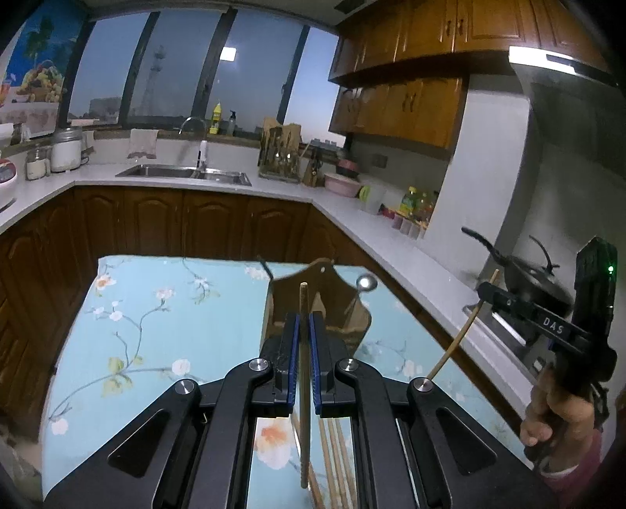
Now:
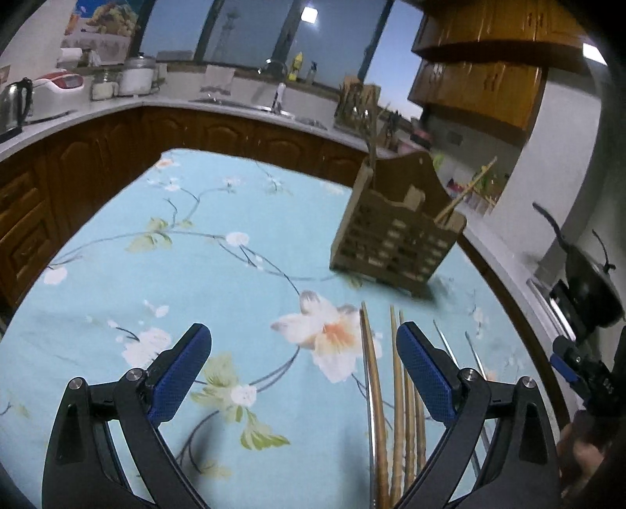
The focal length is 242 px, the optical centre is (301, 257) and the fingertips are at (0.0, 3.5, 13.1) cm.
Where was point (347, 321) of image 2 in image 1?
[279, 422]
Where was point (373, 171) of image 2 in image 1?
[273, 298]
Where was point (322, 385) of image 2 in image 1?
[268, 473]
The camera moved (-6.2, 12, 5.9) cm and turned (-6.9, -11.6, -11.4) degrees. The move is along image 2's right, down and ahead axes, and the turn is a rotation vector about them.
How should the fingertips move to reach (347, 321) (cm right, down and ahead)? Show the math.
Match in image 1: (279, 422)
Lens distortion: too large to triangulate
Depth ~ 25.4 cm
Right of the camera ~ 5.0 cm
Down from the camera ~ 7.0 cm
From the fingertips = (right, down, depth) - fingertips = (5.0, 7.0, 25.4) - (0.0, 3.5, 13.1) = (5.0, 3.5, 12.3) cm
Between the fingers? no
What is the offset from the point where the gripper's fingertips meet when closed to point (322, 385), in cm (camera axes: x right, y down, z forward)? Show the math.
Match in image 1: (268, 473)
Lens distortion: too large to triangulate
Depth ~ 18.6 cm
Right of the camera ~ 1.9 cm
Down from the camera ~ 11.0 cm
From the fingertips = (right, down, depth) - fingertips = (1.9, 11.0, 18.6) - (0.0, 3.5, 13.1) = (1.9, 7.5, 5.5) cm
Between the fingers? no
